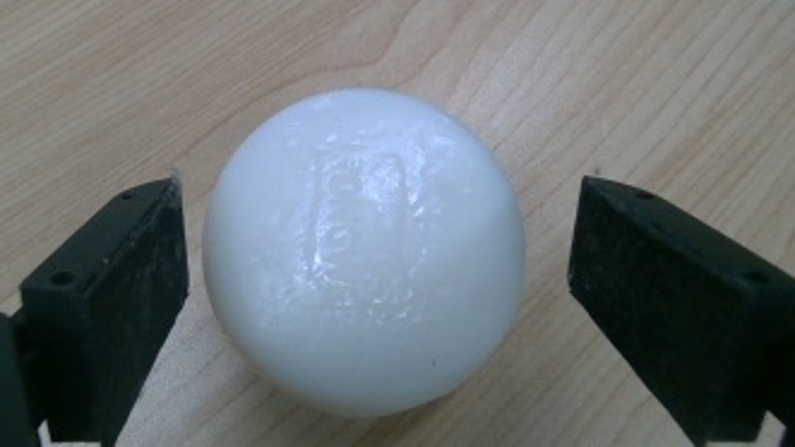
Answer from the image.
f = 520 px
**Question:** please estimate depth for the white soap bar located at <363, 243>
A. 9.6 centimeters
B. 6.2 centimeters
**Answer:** A

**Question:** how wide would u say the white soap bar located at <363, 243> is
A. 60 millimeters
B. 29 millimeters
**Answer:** A

